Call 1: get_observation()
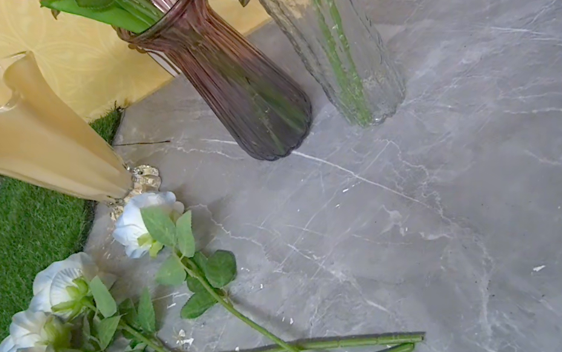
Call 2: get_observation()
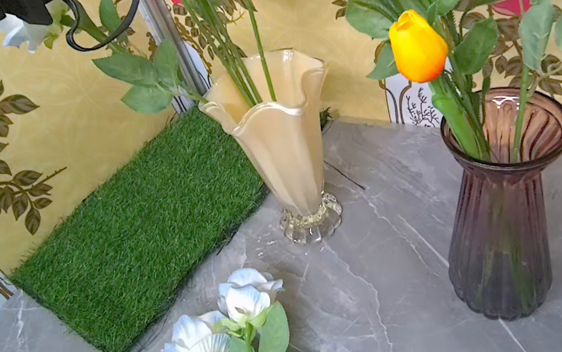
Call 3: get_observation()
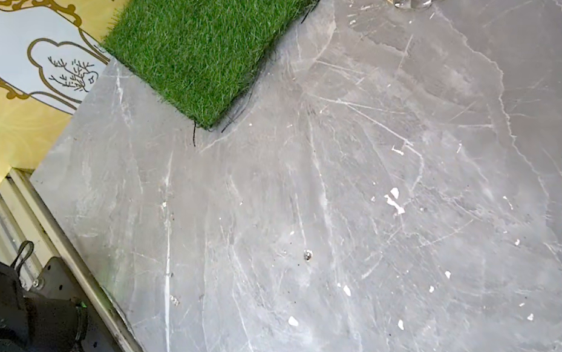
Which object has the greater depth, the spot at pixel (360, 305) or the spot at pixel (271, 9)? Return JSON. {"estimate": "spot at pixel (271, 9)"}
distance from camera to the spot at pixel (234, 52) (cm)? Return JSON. {"estimate_cm": 51.8}
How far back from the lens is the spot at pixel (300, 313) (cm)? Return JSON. {"estimate_cm": 38.9}
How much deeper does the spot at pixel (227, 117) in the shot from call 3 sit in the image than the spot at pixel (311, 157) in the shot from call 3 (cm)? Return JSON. {"estimate_cm": 7.2}
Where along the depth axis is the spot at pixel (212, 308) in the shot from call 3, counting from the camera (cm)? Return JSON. {"estimate_cm": 43.4}
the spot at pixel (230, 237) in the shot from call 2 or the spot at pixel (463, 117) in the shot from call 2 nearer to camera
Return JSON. {"estimate": "spot at pixel (463, 117) in the shot from call 2"}
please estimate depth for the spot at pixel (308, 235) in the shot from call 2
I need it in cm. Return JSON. {"estimate_cm": 57.2}
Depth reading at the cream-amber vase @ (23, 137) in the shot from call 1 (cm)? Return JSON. {"estimate_cm": 45.4}
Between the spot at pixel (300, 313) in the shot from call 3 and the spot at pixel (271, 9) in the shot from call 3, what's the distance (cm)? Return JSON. {"estimate_cm": 34.1}
